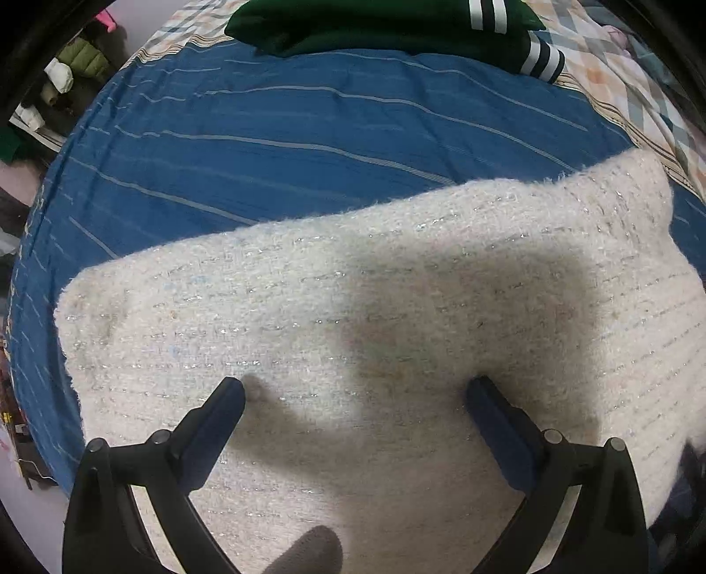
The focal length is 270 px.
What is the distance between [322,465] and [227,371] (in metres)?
0.06

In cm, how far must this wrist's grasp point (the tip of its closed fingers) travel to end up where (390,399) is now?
2.8

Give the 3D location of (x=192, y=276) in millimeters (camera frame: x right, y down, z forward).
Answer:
(-90, -13, 130)

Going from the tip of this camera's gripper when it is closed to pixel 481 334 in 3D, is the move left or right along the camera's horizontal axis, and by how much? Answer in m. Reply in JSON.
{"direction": "right", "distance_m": 0.055}

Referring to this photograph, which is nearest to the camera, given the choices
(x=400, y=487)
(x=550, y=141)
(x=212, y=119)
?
(x=400, y=487)

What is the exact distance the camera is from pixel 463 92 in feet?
0.44

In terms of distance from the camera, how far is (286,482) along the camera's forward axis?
10.2 cm

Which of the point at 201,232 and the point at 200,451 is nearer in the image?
the point at 200,451

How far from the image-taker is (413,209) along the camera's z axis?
124 mm

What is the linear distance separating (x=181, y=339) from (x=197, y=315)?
1.7 centimetres

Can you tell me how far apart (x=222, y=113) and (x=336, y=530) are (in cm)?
27.7

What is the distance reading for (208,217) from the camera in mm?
137

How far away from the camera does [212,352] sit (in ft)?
0.40

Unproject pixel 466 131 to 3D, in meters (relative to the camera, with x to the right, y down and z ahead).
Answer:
(0.067, -0.101, 0.129)

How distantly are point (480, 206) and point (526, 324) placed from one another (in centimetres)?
6.2

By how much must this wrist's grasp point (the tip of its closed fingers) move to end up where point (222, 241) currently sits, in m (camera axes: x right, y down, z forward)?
(-0.071, -0.066, 0.001)

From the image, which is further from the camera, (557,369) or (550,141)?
(550,141)

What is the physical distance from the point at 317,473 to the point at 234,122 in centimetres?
22.3

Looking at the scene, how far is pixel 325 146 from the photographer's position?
0.14 meters

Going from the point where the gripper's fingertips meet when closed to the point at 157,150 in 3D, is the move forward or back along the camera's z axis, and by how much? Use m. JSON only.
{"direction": "forward", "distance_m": 0.027}

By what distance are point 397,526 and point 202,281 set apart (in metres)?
0.16

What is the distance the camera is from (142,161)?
157 millimetres

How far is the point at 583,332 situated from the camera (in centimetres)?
9.7

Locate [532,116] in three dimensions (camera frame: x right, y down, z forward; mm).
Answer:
(121, -125, 122)

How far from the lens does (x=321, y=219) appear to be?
0.418 ft

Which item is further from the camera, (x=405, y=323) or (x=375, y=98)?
(x=375, y=98)

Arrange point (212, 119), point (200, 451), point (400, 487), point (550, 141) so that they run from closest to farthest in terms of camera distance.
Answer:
point (200, 451) < point (400, 487) < point (550, 141) < point (212, 119)
